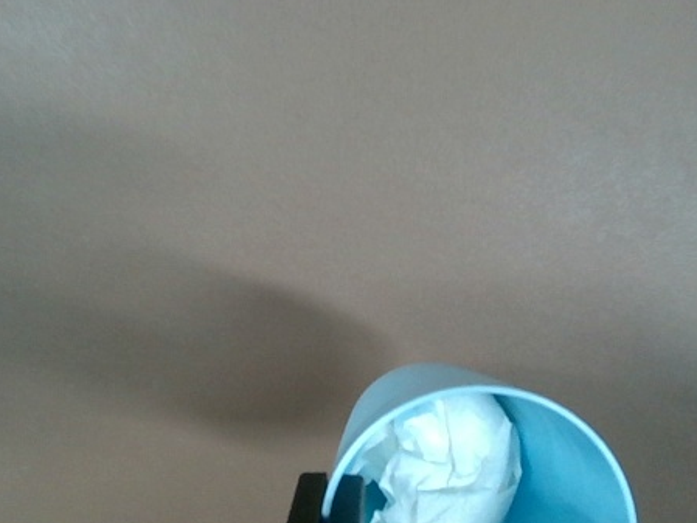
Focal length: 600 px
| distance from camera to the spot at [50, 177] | 26.1cm |
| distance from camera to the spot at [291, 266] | 27.0cm |
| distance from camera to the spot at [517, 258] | 27.2cm |
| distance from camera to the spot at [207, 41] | 25.5cm |
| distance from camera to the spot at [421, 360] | 27.8cm |
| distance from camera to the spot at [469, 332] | 27.7cm |
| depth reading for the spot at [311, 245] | 26.9cm |
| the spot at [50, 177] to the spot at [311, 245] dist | 11.4cm |
